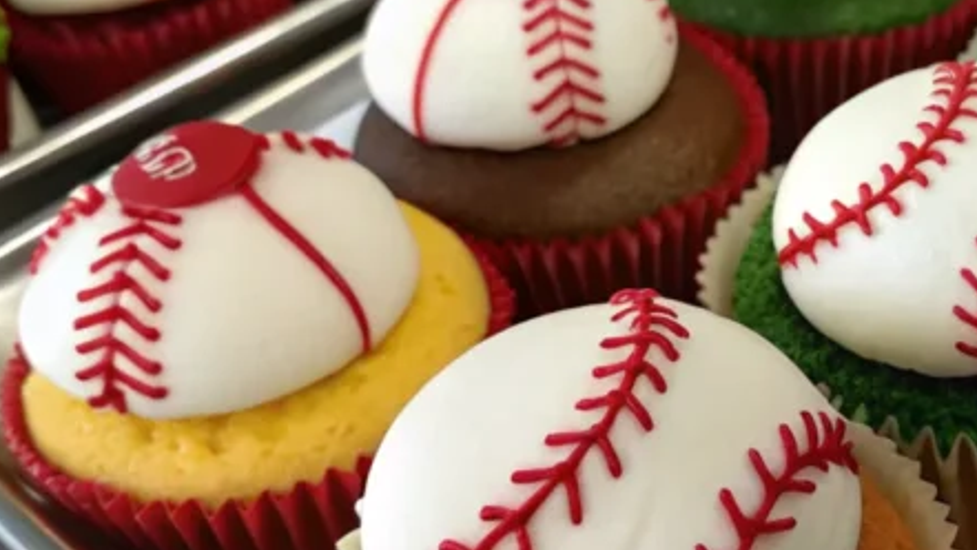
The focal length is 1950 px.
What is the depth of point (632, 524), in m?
0.21
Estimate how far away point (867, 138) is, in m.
0.26
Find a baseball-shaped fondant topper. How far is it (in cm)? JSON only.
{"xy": [610, 526], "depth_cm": 21.4}
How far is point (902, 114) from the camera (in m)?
0.27
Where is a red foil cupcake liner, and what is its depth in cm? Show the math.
Pixel: (227, 535)
Edges: (40, 491), (355, 517)
Span in the image = sqrt((355 - 40)**2 + (517 - 491)**2) = 316 px
Physical span ~ 4.4 cm
Depth = focal length * physical span / span in the image = 1950 * 4.4 / 316 = 27.2 cm
